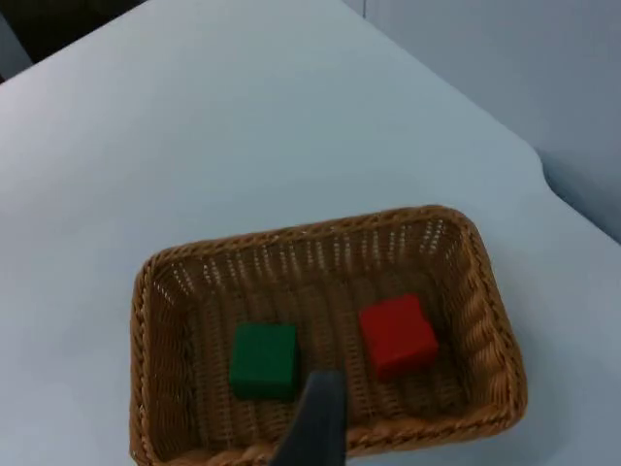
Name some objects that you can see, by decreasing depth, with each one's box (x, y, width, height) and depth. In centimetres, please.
- brown wicker basket: [130, 207, 397, 259], 53.4 cm
- red cube: [360, 294, 79, 88], 45.7 cm
- green cube: [229, 323, 69, 78], 45.3 cm

